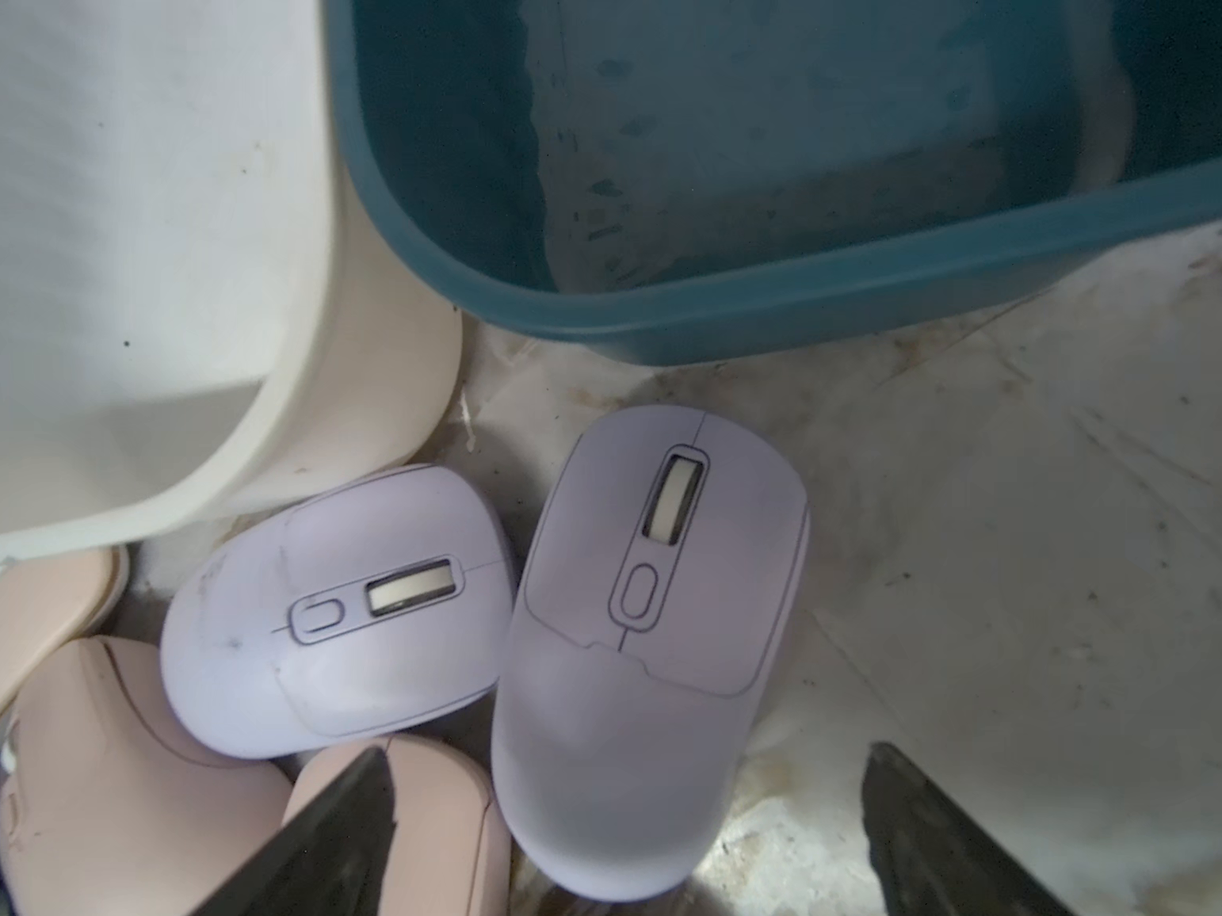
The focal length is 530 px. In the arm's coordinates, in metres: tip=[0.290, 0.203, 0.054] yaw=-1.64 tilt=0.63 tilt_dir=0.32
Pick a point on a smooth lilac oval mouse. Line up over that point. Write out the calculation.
Smooth lilac oval mouse: at (661, 579)
Where the gripper would land: (641, 766)
Offset right in the image ~ 0.004 m
Offset up in the image ~ 0.031 m
Image right, in the arm's axes = (cos(yaw), sin(yaw)) = (cos(-1.64), sin(-1.64)) = (-0.069, -0.998)
Image up, in the arm's axes = (-sin(yaw), cos(yaw)) = (0.998, -0.069)
Move = offset right * image right + offset up * image up = 0.004 * (-0.069, -0.998) + 0.031 * (0.998, -0.069) = (0.031, -0.006) m
Target = tip + move = (0.290, 0.203) + (0.031, -0.006) = (0.321, 0.197) m
Distance to move = sqrt(0.031**2 + (-0.006)**2) = 0.032 m
Lined up before the move (within 0.02 m)? 0.032 >= 0.02, so no
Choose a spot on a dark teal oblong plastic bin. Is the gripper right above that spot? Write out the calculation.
Dark teal oblong plastic bin: at (661, 180)
Where the gripper would land: (641, 766)
Offset right in the image ~ -0.002 m
Offset up in the image ~ 0.127 m
Image right, in the arm's axes = (cos(yaw), sin(yaw)) = (cos(-1.64), sin(-1.64)) = (-0.069, -0.998)
Image up, in the arm's axes = (-sin(yaw), cos(yaw)) = (0.998, -0.069)
Move = offset right * image right + offset up * image up = -0.002 * (-0.069, -0.998) + 0.127 * (0.998, -0.069) = (0.127, -0.007) m
Target = tip + move = (0.290, 0.203) + (0.127, -0.007) = (0.417, 0.196) m
Distance to move = sqrt(0.127**2 + (-0.007)**2) = 0.127 m
Lined up (within 0.02 m)? 0.127 >= 0.02, so no
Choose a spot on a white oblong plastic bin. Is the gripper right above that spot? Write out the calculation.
White oblong plastic bin: at (169, 345)
Where the gripper would land: (641, 766)
Offset right in the image ~ -0.169 m
Offset up in the image ~ 0.099 m
Image right, in the arm's axes = (cos(yaw), sin(yaw)) = (cos(-1.64), sin(-1.64)) = (-0.069, -0.998)
Image up, in the arm's axes = (-sin(yaw), cos(yaw)) = (0.998, -0.069)
Move = offset right * image right + offset up * image up = -0.169 * (-0.069, -0.998) + 0.099 * (0.998, -0.069) = (0.110, 0.162) m
Target = tip + move = (0.290, 0.203) + (0.110, 0.162) = (0.400, 0.365) m
Distance to move = sqrt(0.110**2 + 0.162**2) = 0.196 m
Lined up (within 0.02 m)? 0.196 >= 0.02, so no
